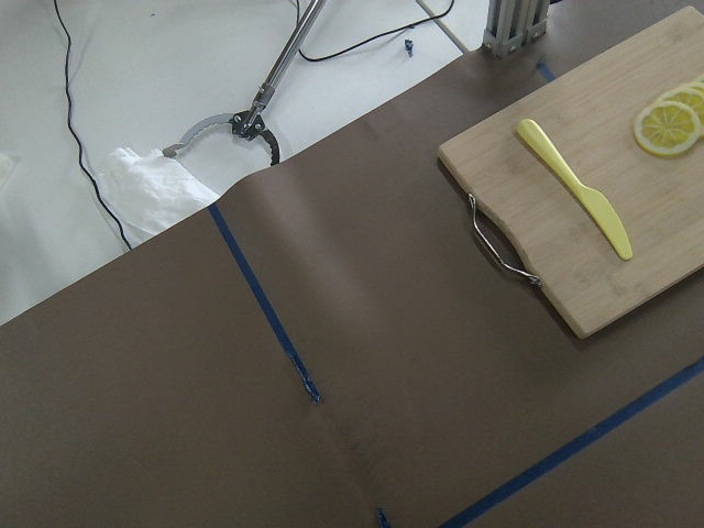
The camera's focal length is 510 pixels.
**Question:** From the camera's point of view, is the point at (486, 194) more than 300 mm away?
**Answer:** yes

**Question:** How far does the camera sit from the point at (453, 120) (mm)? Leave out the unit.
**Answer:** 572

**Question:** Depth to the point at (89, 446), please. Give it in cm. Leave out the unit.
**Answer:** 50.2

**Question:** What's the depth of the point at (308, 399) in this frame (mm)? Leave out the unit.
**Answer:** 486

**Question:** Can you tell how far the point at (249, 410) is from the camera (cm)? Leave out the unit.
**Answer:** 49.1

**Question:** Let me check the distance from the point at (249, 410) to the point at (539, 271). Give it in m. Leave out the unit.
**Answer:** 0.308

